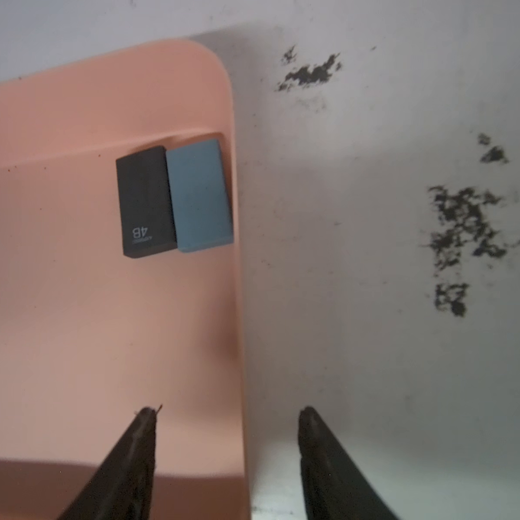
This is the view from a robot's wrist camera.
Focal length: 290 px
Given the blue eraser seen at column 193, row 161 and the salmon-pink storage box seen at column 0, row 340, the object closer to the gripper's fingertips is the blue eraser.
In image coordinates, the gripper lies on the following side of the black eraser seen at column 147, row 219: right.
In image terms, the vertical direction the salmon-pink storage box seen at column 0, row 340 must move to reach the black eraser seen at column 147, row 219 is up.
